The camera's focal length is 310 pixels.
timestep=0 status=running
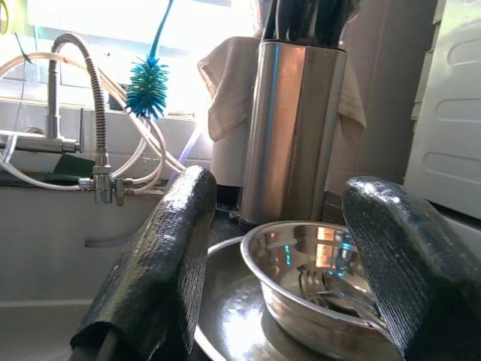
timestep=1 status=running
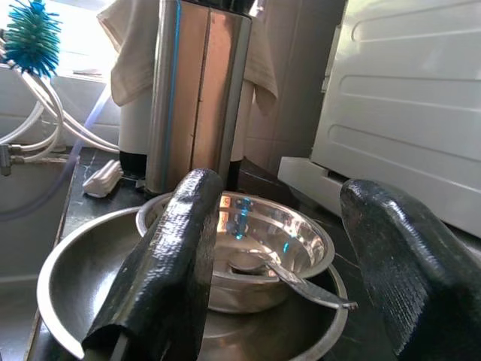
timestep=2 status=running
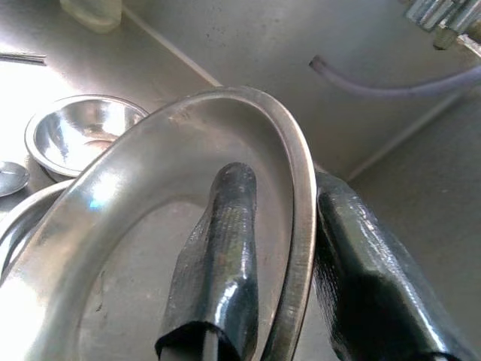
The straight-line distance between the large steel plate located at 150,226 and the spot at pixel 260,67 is 277 mm.
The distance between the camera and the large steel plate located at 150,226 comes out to 185 mm.
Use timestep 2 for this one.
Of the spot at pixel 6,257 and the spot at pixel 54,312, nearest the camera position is the spot at pixel 54,312.
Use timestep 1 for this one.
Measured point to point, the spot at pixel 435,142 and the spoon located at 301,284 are 289 mm apart.
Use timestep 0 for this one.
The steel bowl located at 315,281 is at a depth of 262 mm.
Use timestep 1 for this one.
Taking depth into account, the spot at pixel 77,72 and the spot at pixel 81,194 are 290 mm apart.
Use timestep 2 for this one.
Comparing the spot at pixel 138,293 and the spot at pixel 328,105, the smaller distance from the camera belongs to the spot at pixel 138,293.
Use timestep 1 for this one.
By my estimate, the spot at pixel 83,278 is 199 mm from the camera.
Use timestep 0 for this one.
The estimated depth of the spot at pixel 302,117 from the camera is 385 mm.
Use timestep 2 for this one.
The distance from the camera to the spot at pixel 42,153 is 281 mm.
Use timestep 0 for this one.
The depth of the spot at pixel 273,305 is 215 mm.
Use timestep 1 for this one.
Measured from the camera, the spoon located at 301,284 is 200 mm away.
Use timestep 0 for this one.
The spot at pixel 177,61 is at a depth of 619 mm.
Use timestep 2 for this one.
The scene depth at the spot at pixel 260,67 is 388 mm.
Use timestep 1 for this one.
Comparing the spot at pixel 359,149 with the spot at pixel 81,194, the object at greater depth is the spot at pixel 359,149.
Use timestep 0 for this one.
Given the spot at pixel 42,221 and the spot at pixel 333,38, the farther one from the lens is the spot at pixel 42,221.
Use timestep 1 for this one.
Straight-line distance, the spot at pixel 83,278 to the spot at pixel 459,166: 398 mm.
